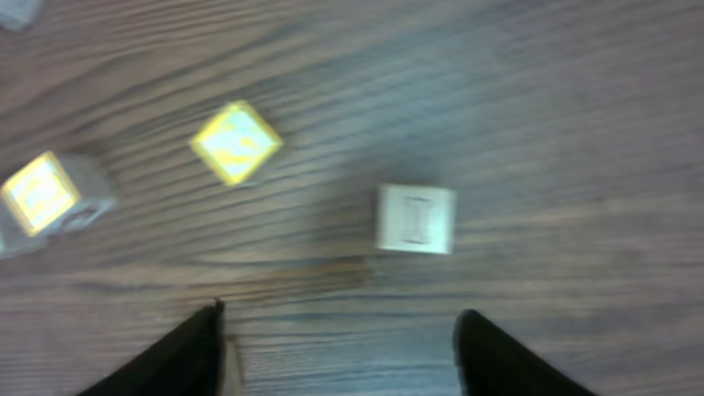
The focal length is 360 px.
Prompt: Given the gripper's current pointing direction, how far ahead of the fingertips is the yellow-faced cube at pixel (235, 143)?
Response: 8.8 centimetres

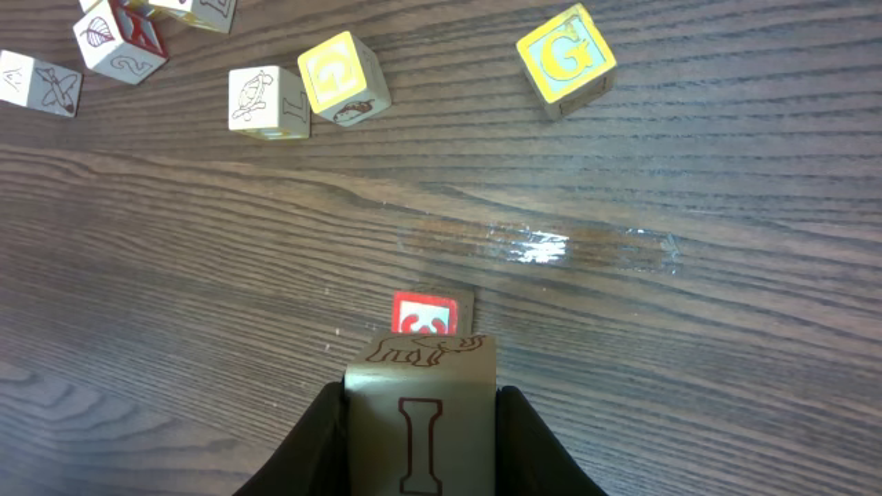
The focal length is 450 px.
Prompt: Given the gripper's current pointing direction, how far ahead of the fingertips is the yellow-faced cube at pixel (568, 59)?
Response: 11.8 centimetres

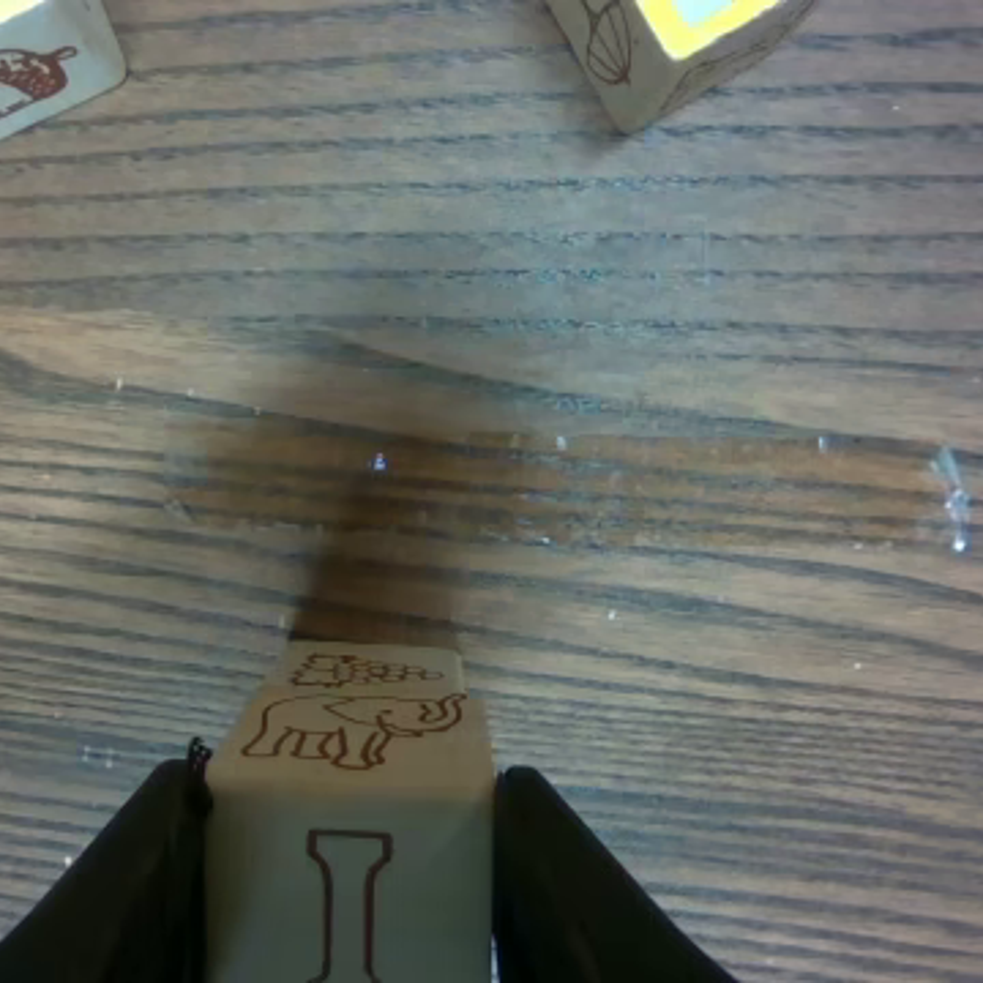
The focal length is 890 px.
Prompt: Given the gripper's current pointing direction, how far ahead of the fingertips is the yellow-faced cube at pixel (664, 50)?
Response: 5.3 centimetres

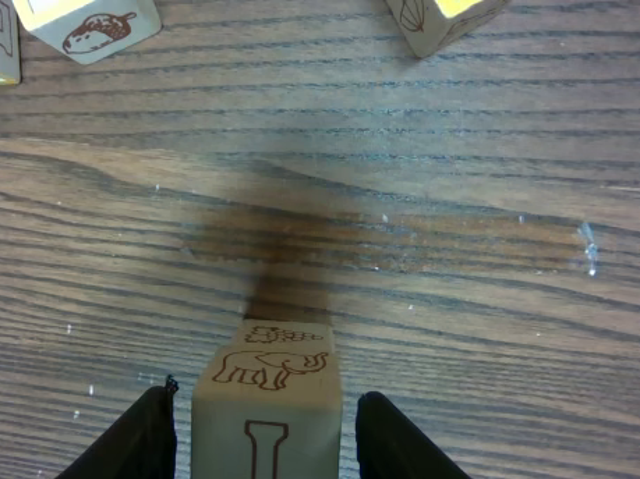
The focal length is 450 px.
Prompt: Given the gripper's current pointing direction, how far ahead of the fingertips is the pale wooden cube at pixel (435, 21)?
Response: 5.7 centimetres

